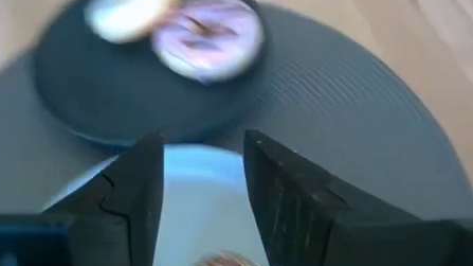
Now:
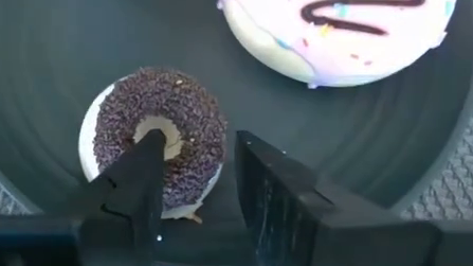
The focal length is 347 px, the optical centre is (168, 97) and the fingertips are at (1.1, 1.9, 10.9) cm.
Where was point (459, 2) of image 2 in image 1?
[265, 39]
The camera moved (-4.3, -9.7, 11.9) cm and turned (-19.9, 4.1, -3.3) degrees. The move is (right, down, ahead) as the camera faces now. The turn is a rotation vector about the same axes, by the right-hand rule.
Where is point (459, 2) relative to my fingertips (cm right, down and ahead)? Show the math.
Match in image 1: (265, 39)
Lens distortion: small
Without the rotation = (265, 39) rotated by (19.9, -4.1, 3.3) degrees = (256, -90)
Shift in x = 256 - 459 = -203 px
Pixels from centre = 256 - 168 = 88 px
Depth = (focal length * move right - pixels from centre * move ahead) / shift = (347 * (-4.3) - 88 * 11.9) / (-203) = (-1492.1 - 1047.2) / (-203) = -2539.3 / (-203) = 12.5 cm
Right of the camera = (x - centre x) * depth / focal length = (459 - 168) * 12.5 / 347 = 10.5 cm
Down from the camera = (y - centre y) * depth / focal length = (2 - 97) * 12.5 / 347 = -3.4 cm
Offset = (right, down, depth) - fingertips = (10.5, -3.4, 12.5) - (1.1, 1.9, 10.9) = (9.4, -5.3, 1.6) cm
Between the fingers? no
